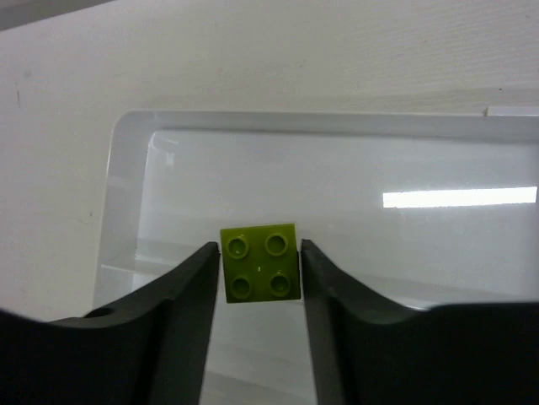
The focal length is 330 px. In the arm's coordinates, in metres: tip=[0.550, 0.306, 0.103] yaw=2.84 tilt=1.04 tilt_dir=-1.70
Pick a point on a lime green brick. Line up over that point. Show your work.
Lime green brick: pixel (262, 262)
Going straight down, the gripper lands at: (259, 248)
Offset right in the image ≈ 0.004 m
Offset up in the image ≈ -0.006 m
Image right, in the arm's axes = (cos(yaw), sin(yaw)) = (cos(2.84), sin(2.84)) = (-0.955, 0.297)
Image up, in the arm's axes = (-sin(yaw), cos(yaw)) = (-0.297, -0.955)
Move = offset right × image right + offset up × image up = 0.004 × (-0.955, 0.297) + (-0.006) × (-0.297, -0.955) = (-0.002, 0.007) m
Goal = tip + move = (0.550, 0.306) + (-0.002, 0.007) = (0.548, 0.313) m
Length of the move = √((-0.002)² + 0.007²) = 0.007 m
Already lined up (within 0.02 m)? 0.007 < 0.02, so yes
